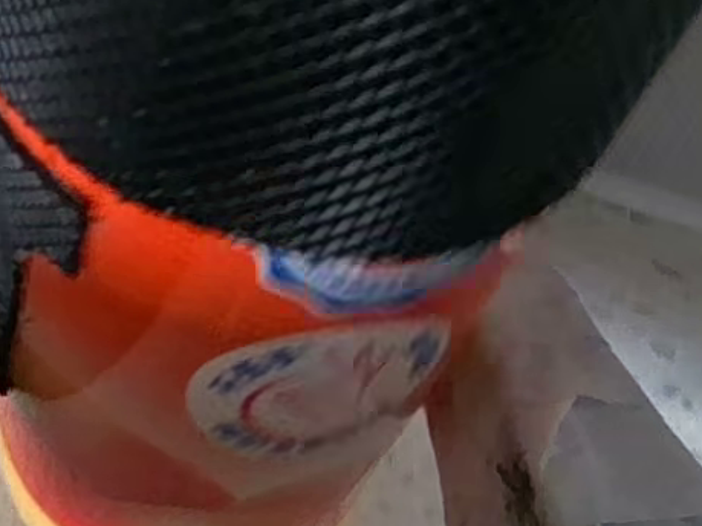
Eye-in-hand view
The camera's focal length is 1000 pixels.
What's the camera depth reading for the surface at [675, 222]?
16.0 centimeters
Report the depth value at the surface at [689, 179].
15.6 centimeters
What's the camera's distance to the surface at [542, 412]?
10.6 centimeters
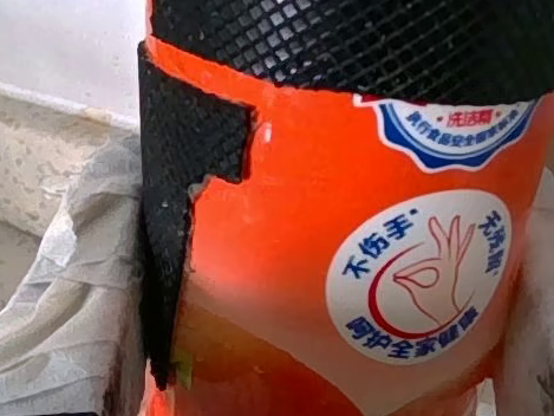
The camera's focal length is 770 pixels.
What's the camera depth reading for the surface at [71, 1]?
20.6 centimeters
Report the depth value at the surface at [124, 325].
9.9 centimeters
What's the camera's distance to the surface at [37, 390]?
8.7 centimeters
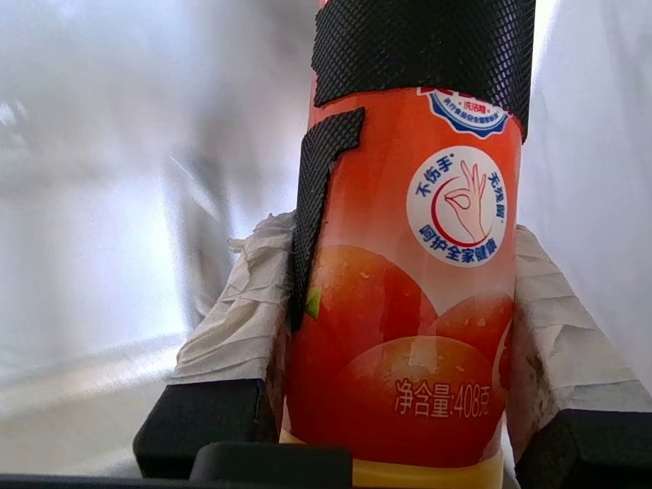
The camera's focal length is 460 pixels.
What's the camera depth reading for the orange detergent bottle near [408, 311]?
9.6 centimeters
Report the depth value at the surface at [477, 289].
9.8 centimeters
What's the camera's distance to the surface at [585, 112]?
44.5 centimeters
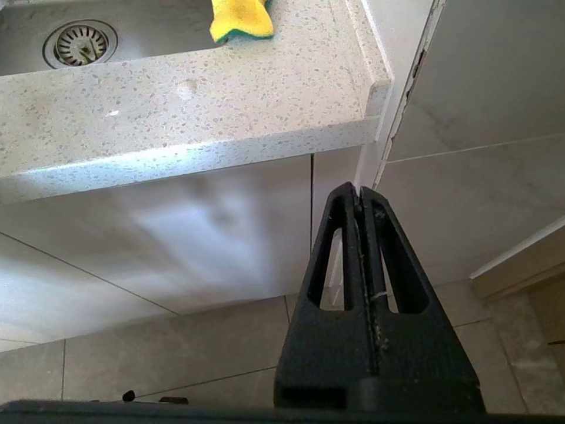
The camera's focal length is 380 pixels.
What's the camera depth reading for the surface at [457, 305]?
100.9 centimeters
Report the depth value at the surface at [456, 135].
31.9 centimeters
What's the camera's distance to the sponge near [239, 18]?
31.3 centimeters
